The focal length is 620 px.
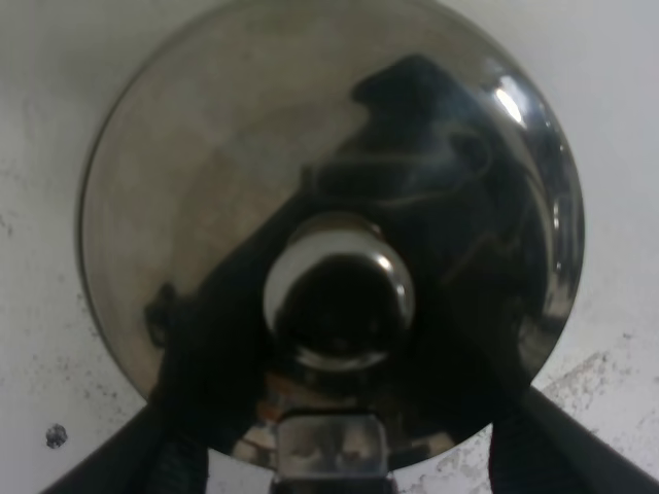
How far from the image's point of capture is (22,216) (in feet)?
0.59

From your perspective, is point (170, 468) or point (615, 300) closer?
point (170, 468)

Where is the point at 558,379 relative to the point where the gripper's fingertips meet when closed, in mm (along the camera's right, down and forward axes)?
(66, 9, 70)

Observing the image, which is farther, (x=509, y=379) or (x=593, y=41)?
(x=593, y=41)

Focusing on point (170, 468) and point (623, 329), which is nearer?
point (170, 468)

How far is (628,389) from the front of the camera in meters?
0.20

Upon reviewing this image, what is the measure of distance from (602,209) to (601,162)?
14 millimetres

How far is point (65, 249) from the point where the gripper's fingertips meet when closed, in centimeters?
10.6

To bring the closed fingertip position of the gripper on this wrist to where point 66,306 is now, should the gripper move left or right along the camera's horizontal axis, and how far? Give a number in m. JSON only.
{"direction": "left", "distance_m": 0.083}

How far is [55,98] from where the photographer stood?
173mm

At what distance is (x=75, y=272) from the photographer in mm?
185

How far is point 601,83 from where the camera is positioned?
0.564 feet

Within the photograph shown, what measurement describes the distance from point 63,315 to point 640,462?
0.610 ft

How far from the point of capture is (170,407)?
10.5 centimetres

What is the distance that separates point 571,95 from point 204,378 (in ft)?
0.42

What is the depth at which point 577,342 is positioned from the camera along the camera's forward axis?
0.626ft

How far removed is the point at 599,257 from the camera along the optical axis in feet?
0.60

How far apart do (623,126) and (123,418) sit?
17.2 centimetres

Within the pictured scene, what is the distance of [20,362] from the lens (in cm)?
19.3

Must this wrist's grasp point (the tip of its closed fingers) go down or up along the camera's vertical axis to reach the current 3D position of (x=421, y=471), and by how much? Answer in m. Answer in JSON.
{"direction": "down", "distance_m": 0.041}

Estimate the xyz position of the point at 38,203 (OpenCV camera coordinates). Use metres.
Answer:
(-0.084, -0.014, 0.180)

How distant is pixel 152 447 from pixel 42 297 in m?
0.11

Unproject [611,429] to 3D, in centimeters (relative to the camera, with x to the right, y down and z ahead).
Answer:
(8.7, 5.6, 19.8)

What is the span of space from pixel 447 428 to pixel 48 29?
14.6cm

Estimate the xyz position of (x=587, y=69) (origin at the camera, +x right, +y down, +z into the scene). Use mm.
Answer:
(69, -49, 171)
